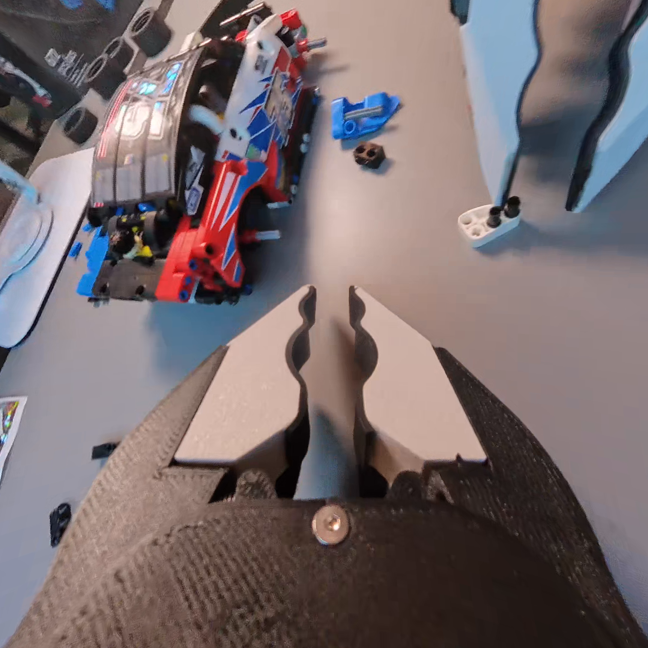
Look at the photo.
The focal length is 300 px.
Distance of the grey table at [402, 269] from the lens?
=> 15.2 centimetres
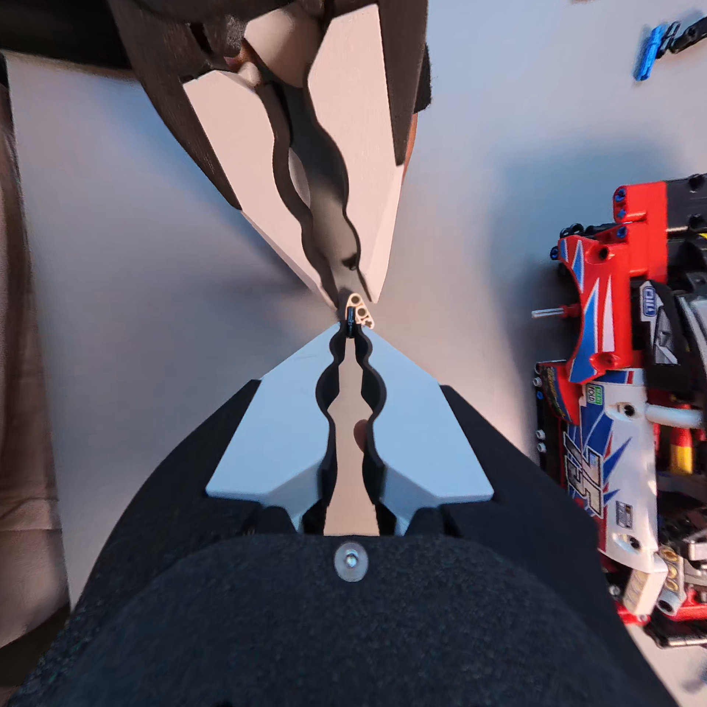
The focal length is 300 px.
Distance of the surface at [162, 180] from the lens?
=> 17.7 centimetres
